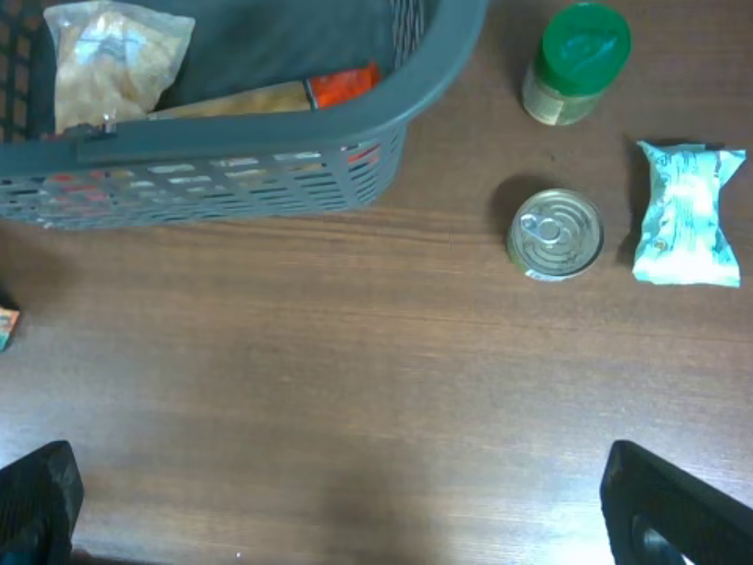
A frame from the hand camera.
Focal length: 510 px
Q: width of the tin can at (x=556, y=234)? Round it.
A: About 8 centimetres, judging by the image.
